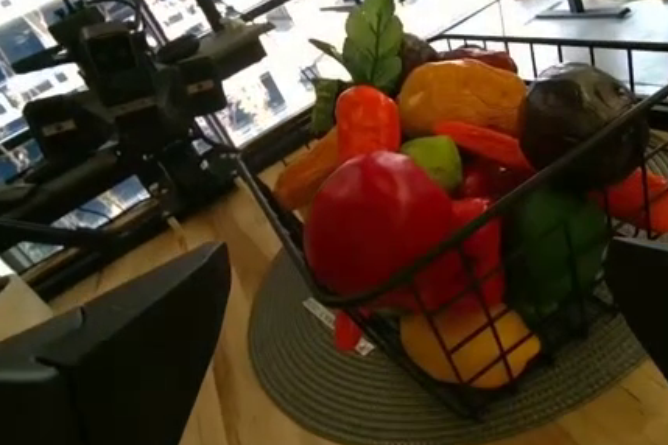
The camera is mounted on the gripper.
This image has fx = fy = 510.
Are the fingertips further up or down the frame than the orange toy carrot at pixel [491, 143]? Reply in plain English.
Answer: In the frame, the fingertips appear further down.
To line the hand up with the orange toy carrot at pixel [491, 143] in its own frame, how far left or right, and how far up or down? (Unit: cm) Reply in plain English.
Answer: Move 6 centimetres right and 3 centimetres down.
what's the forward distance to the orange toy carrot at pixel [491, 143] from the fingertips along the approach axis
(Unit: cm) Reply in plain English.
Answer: About 19 centimetres.
